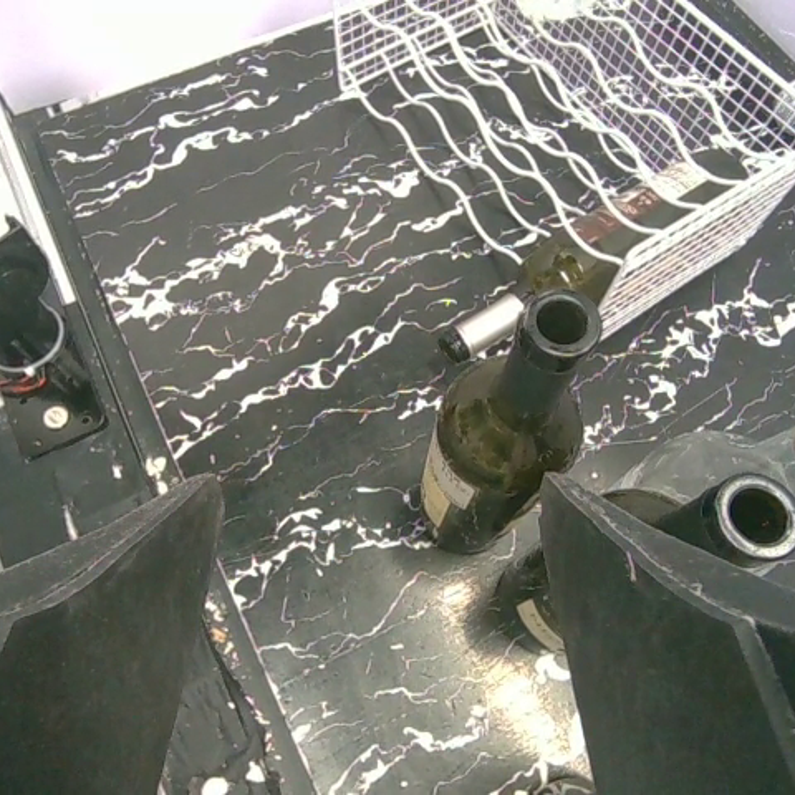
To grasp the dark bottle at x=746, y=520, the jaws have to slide right.
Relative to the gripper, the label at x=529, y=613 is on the right.
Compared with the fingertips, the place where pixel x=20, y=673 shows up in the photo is lower.
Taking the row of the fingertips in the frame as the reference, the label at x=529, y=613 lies below it.
